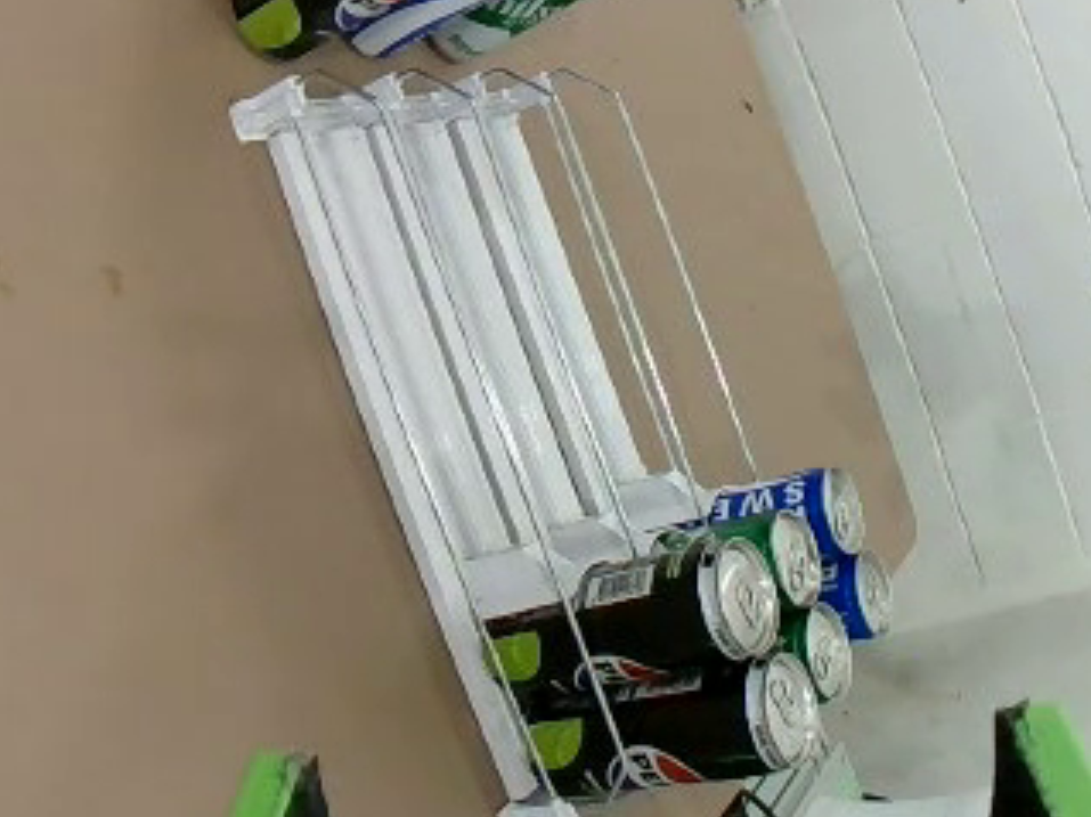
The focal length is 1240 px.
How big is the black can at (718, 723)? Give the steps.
Actual size ≈ 13.2 cm
Edges: (542, 755), (814, 707)
Size in the image = √((814 − 542)² + (755 − 707)²) = 276 px
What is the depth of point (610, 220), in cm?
83.1
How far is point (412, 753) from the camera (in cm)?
53.6
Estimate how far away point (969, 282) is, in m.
2.172
